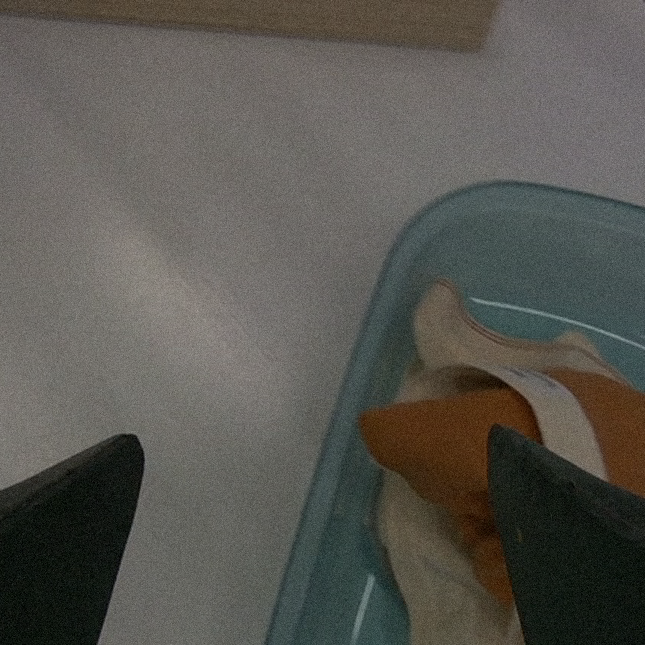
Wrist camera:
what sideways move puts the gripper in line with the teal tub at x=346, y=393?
Right by 1.2 centimetres

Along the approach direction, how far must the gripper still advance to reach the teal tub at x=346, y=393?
~10.9 centimetres

